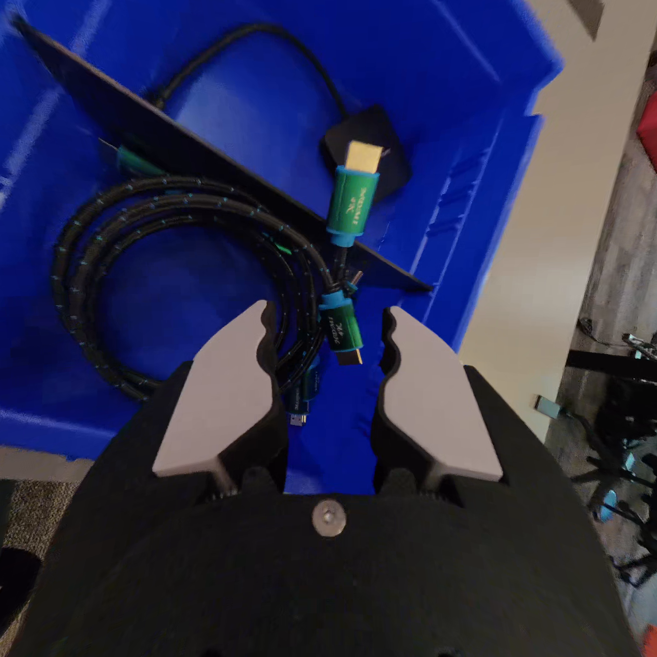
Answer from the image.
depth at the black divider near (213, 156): 12 cm
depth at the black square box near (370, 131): 21 cm
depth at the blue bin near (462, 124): 20 cm
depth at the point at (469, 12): 15 cm
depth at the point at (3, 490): 30 cm
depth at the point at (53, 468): 16 cm
